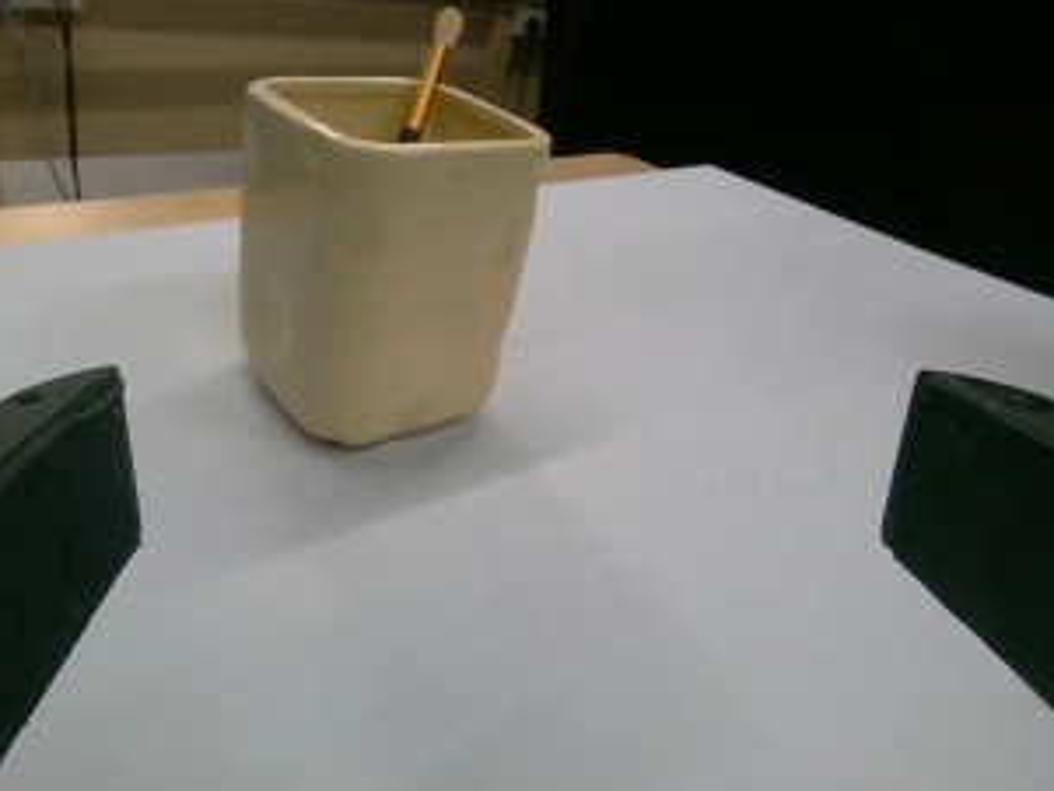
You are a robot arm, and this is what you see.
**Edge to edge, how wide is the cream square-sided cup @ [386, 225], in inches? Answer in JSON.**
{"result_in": 3.8}

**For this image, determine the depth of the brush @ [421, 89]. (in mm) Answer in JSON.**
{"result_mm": 286}

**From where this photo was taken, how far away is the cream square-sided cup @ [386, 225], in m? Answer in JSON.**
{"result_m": 0.223}

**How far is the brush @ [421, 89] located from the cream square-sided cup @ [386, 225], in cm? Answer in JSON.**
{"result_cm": 9.1}

